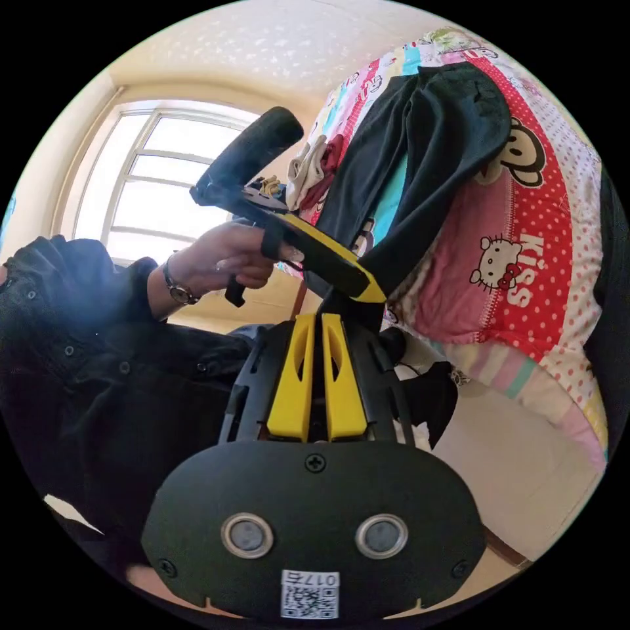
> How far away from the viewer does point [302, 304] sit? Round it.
around 201 centimeters
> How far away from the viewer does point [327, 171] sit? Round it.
around 57 centimeters
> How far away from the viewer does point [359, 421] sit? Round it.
around 6 centimeters
